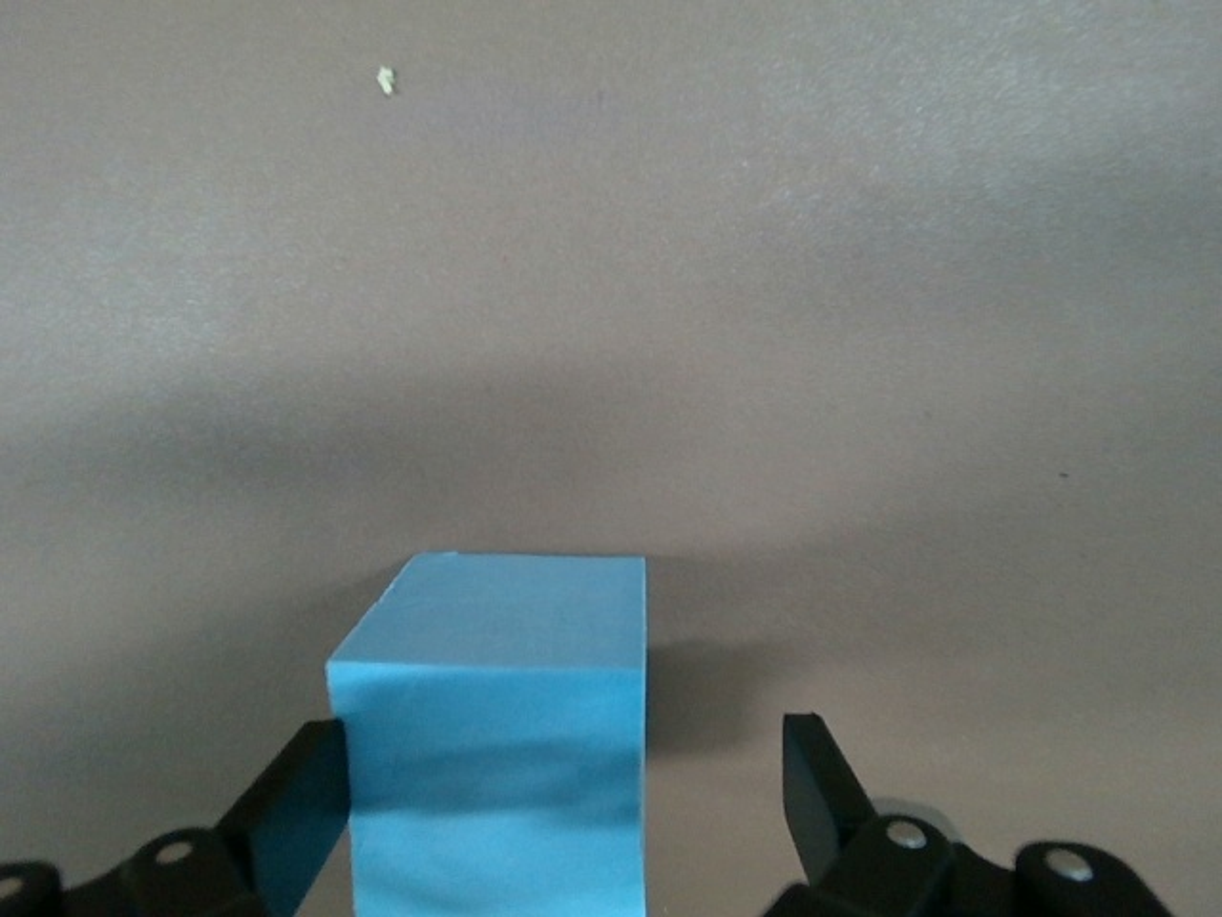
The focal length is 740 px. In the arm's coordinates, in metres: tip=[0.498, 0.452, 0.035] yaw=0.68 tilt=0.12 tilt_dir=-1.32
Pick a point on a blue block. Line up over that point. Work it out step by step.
Blue block: at (489, 679)
Spot straight below the gripper: (567, 730)
Error right in the image ≈ -0.011 m
Error up in the image ≈ 0.024 m
Image right, in the arm's axes = (cos(yaw), sin(yaw)) = (cos(0.68), sin(0.68)) = (0.778, 0.629)
Image up, in the arm's axes = (-sin(yaw), cos(yaw)) = (-0.629, 0.778)
Move = error right · image right + error up · image up = -0.011 · (0.778, 0.629) + 0.024 · (-0.629, 0.778) = (-0.024, 0.012) m
Target = tip + move = (0.498, 0.452) + (-0.024, 0.012) = (0.474, 0.464) m
Distance to move = √((-0.024)² + 0.012²) = 0.027 m
Lined up already (within 0.02 m)? 0.027 ≥ 0.02, so no
